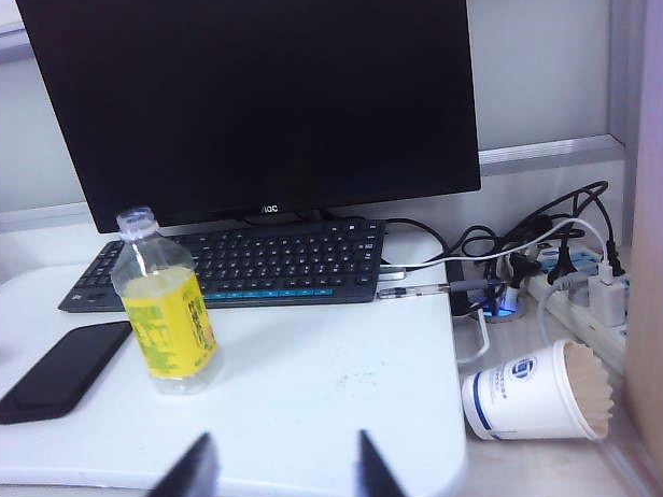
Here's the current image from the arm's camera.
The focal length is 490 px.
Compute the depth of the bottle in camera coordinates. Maybe 43 centimeters.
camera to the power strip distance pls Depth: 50 centimeters.
